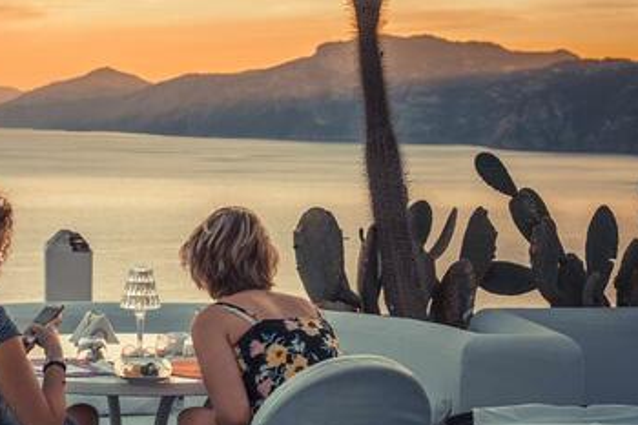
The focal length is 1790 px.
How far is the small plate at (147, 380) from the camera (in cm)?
477.7
